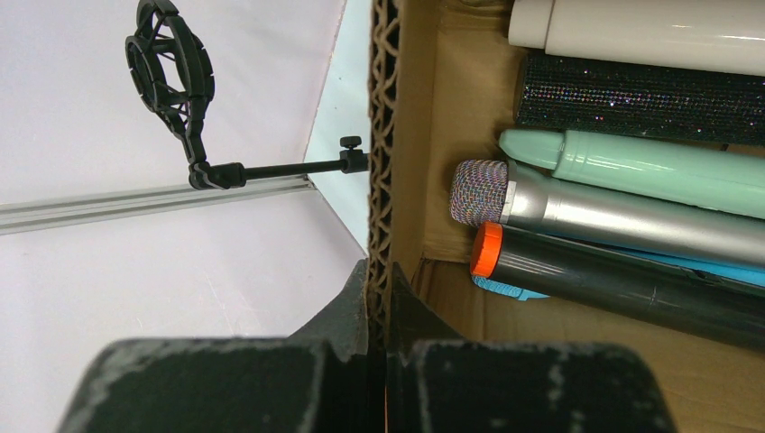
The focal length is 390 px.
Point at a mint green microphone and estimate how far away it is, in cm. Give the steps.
Location: (696, 176)
Edges: (629, 192), (639, 138)
Apparent size = sqrt((639 - 629)^2 + (192 - 138)^2) = 55 px
Actual size ≈ 3.1 cm
Depth = focal length * actual size / apparent size = 390 * 3.1 / 55 = 22.0 cm
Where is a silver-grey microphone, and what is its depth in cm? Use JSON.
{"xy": [502, 193], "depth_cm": 23.2}
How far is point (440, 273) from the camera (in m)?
0.27
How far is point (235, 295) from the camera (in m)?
0.60
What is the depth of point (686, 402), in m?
0.21
